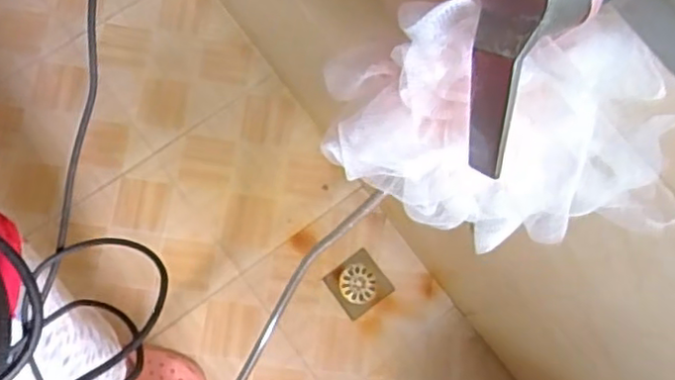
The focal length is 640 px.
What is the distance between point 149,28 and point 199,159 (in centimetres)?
28.9

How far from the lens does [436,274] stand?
4.077 ft

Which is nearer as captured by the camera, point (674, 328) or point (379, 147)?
point (379, 147)

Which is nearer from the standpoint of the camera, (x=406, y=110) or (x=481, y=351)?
(x=406, y=110)

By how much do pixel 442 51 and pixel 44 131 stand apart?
3.564ft

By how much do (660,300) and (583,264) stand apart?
10.0 centimetres

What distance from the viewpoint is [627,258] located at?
2.021ft

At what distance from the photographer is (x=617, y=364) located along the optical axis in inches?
30.63

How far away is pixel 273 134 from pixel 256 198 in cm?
13.2

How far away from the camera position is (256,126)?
128.4 cm

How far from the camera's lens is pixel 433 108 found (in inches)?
15.12

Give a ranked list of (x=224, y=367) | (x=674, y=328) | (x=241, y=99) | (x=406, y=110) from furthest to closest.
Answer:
(x=241, y=99) > (x=224, y=367) > (x=674, y=328) > (x=406, y=110)

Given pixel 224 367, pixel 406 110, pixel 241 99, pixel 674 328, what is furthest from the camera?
pixel 241 99

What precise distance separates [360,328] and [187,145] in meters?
0.491

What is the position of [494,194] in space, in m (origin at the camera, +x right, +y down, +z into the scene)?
(0.104, 0.003, 0.426)

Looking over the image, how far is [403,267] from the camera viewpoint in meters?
1.250

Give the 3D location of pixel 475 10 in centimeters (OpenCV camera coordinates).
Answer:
(7.5, -9.8, 34.9)

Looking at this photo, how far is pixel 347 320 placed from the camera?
121.9cm

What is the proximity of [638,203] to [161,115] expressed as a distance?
3.435 feet

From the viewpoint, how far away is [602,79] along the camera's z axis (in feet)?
1.255

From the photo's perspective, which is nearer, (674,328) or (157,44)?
(674,328)

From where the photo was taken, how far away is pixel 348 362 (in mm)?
1202

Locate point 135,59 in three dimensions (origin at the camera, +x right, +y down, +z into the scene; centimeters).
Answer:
(-41.0, -26.4, 130.1)
